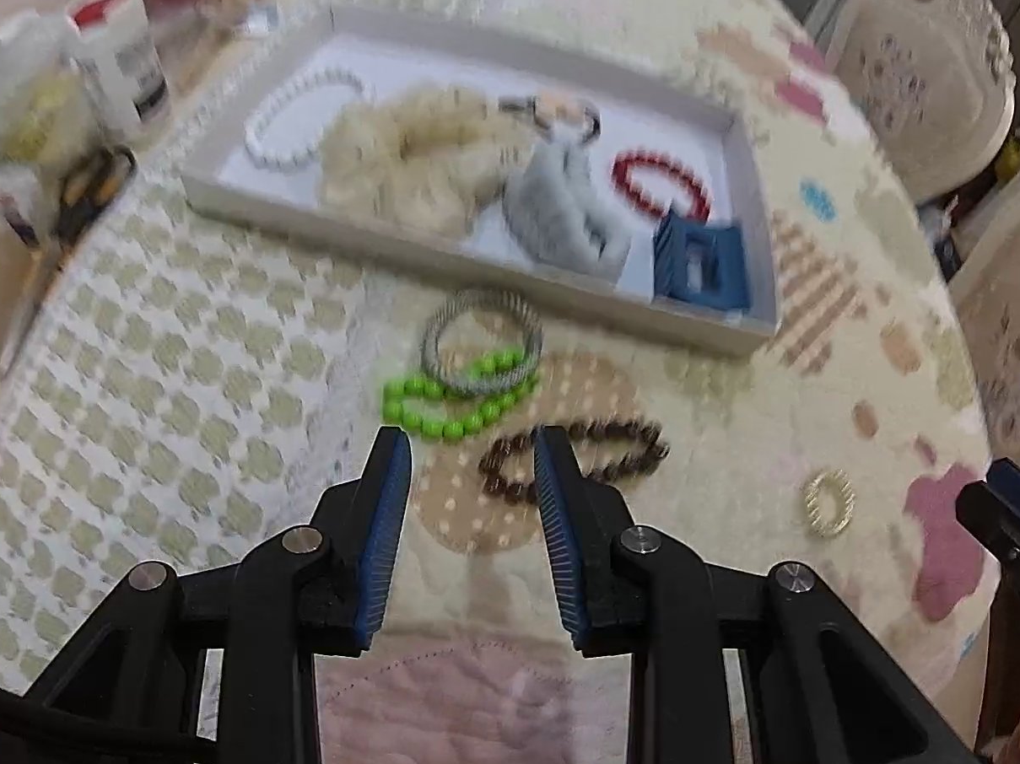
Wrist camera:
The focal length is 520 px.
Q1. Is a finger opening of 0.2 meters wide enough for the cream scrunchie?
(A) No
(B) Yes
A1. (B) Yes

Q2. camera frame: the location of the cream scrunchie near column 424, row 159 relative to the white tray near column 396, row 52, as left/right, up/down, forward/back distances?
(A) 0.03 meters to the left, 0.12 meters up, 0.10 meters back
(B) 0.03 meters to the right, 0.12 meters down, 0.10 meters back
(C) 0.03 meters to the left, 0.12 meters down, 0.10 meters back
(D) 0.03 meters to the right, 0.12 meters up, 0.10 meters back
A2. (B) 0.03 meters to the right, 0.12 meters down, 0.10 meters back

